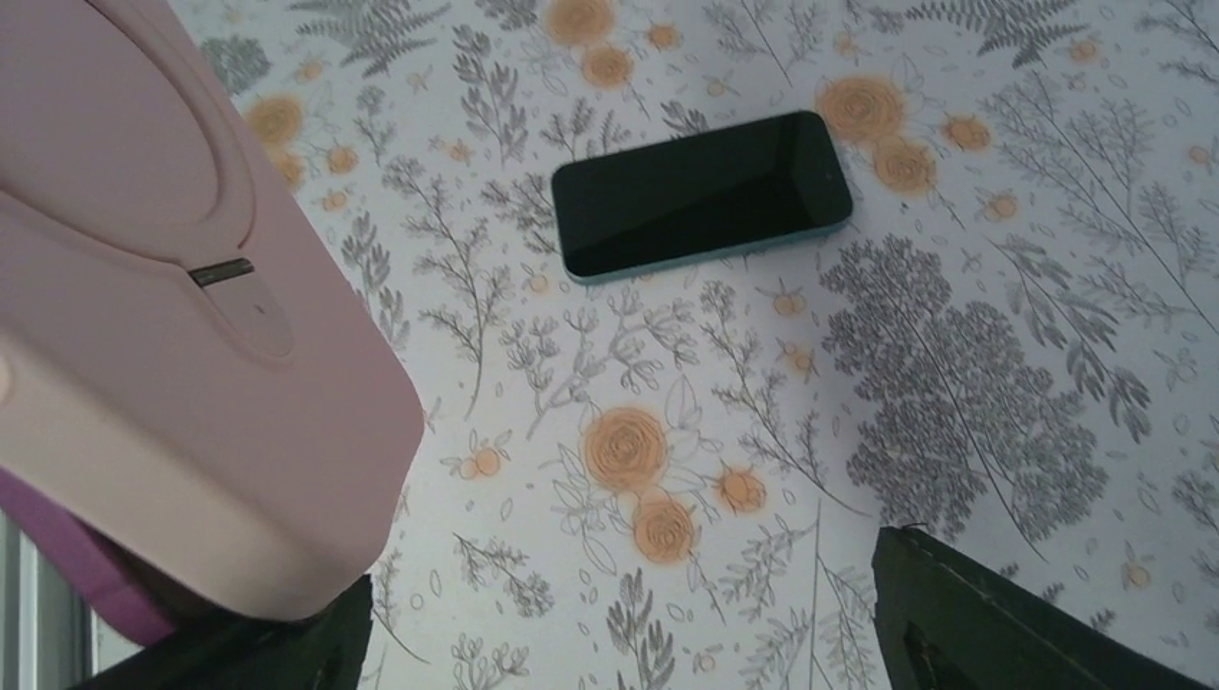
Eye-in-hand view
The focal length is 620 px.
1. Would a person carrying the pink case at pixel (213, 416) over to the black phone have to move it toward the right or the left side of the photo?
Right
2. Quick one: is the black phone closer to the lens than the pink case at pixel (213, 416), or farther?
Farther
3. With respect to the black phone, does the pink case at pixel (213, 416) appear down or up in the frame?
Down
